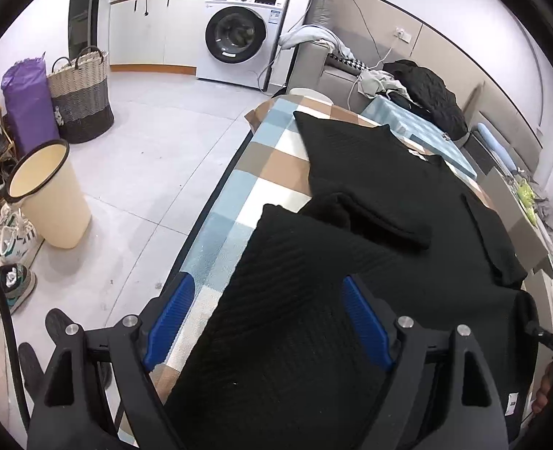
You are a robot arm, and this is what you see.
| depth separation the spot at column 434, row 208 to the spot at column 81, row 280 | 22.4 cm |
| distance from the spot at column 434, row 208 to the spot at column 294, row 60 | 175.7 cm |
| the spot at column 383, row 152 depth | 38.5 cm |
